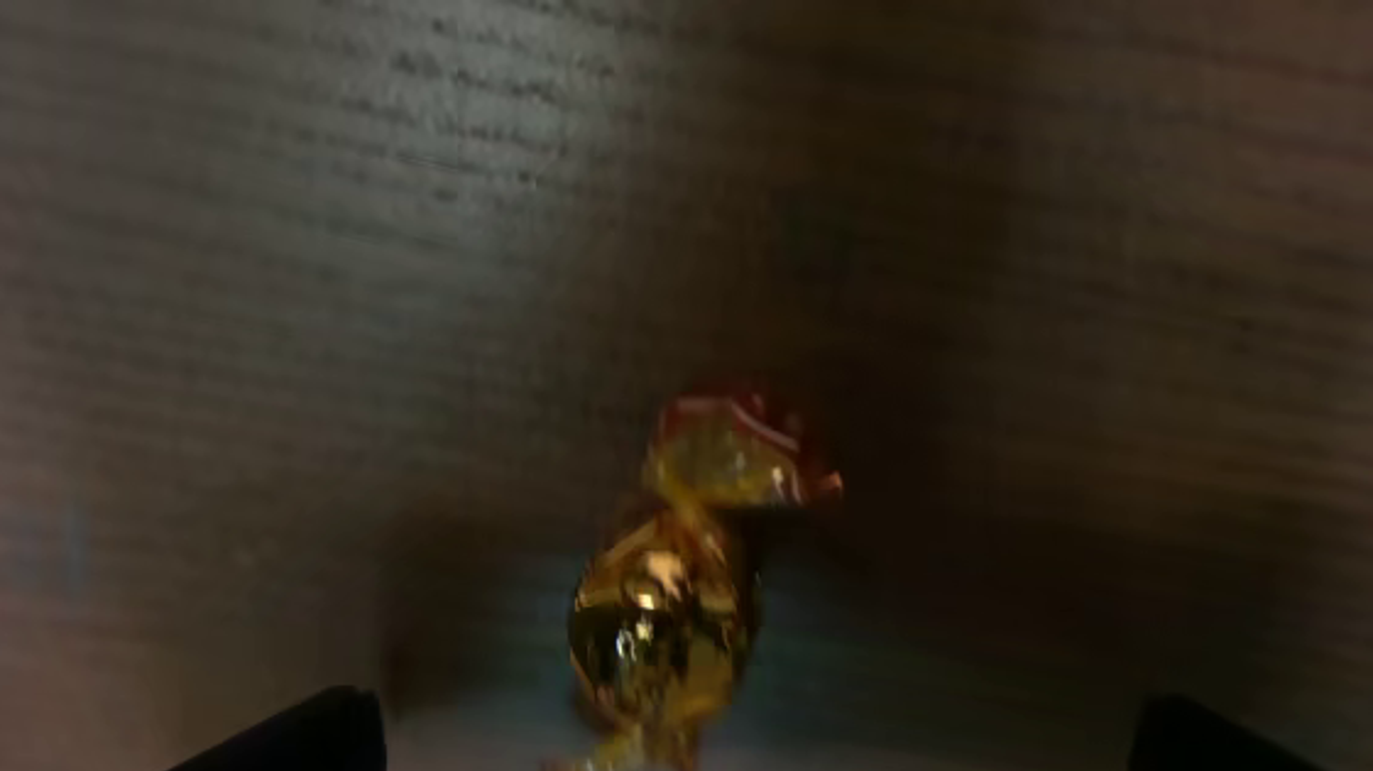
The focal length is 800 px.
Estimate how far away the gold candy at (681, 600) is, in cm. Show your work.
True size: about 2.0 cm
Edge pixels: (594, 555), (755, 639)
Apparent size = sqrt((755 - 594)^2 + (639 - 555)^2) = 182 px
Distance from the camera = focal length * true size / apparent size = 800 * 2.0 / 182 = 8.8 cm
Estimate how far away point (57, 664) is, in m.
0.103
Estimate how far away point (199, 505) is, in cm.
9.6
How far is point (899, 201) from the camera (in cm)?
8.3
